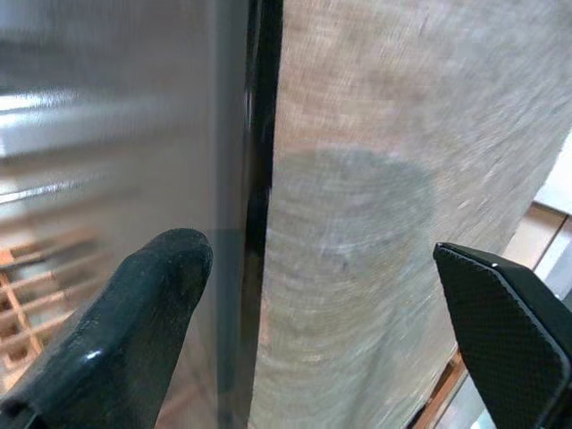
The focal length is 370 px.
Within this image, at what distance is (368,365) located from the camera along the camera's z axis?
168 mm

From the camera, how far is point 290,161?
90 millimetres

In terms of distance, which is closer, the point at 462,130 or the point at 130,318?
the point at 130,318

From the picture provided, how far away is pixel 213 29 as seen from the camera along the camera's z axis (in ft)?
0.273

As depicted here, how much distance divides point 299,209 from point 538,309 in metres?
0.057

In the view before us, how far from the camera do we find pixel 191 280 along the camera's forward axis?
0.295ft

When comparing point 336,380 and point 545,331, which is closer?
point 545,331

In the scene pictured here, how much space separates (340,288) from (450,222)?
57 mm

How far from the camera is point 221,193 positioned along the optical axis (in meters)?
0.103

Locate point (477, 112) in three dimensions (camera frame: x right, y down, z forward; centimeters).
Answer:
(6.2, -3.4, 11.9)

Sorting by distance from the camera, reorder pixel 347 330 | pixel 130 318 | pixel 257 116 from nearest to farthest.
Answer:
pixel 130 318 → pixel 257 116 → pixel 347 330

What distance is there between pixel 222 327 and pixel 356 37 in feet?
0.320

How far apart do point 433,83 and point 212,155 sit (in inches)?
2.49

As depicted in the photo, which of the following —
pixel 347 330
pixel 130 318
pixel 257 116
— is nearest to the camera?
pixel 130 318

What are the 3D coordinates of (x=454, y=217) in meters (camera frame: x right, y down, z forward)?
(0.066, 0.001, 0.146)

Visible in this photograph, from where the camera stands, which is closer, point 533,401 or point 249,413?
point 533,401

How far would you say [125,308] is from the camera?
62 millimetres

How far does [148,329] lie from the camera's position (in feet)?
0.217

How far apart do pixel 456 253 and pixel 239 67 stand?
2.83 inches

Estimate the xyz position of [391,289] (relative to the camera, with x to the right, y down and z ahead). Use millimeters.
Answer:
(39, 29, 140)

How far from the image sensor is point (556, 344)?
0.061m

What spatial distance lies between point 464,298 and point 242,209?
61mm

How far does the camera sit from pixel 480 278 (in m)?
0.082
